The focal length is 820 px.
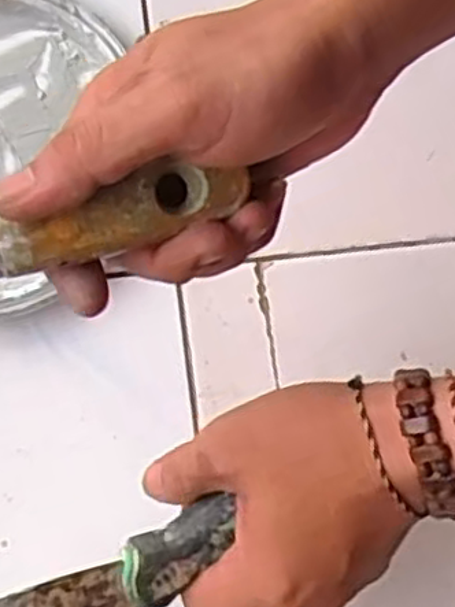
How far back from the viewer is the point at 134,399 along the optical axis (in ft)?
1.336

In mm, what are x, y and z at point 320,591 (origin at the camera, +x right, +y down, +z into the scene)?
(31, 98, 315)

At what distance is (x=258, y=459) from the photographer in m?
0.312

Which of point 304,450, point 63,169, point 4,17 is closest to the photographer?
point 63,169

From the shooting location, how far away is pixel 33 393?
39.7cm

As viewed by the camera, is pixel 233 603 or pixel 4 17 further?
pixel 4 17

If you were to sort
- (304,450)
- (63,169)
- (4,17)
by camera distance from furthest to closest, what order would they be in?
(4,17)
(304,450)
(63,169)

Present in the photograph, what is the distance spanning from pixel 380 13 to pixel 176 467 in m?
0.191

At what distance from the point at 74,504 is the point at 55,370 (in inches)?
2.43

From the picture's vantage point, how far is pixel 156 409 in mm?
409

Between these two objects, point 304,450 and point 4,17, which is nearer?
point 304,450

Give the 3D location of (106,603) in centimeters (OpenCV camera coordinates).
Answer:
(-4.8, 11.3, 33.7)

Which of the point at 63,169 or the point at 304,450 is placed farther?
the point at 304,450

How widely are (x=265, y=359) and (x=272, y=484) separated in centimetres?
11.7

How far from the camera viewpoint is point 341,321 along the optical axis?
1.413 ft

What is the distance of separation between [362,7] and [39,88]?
0.732 ft

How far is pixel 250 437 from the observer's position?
0.316 m

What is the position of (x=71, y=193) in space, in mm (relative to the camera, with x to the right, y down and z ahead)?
(-44, -31, 225)

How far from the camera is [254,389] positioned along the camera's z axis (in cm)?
42.0

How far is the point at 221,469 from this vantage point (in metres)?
0.317

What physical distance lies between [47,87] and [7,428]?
0.172m

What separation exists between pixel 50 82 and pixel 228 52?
216 millimetres

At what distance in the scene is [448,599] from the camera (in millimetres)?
425
